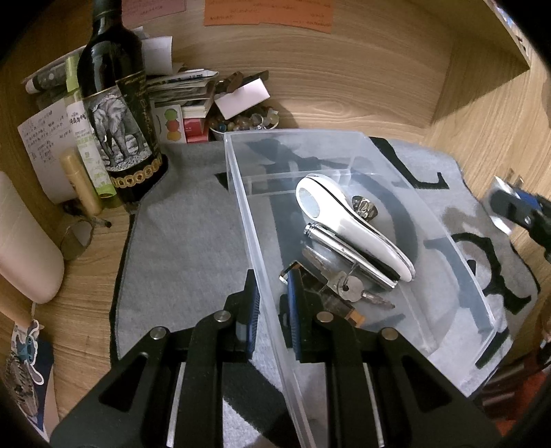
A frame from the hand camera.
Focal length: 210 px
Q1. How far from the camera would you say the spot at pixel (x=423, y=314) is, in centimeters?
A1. 16.2

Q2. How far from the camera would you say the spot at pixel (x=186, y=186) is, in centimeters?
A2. 24.2

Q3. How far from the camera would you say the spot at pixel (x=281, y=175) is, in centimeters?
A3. 24.2

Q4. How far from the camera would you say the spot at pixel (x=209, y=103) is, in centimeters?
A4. 24.2

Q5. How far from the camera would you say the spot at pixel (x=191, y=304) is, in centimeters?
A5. 16.0

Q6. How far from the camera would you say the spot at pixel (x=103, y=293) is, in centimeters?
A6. 15.8

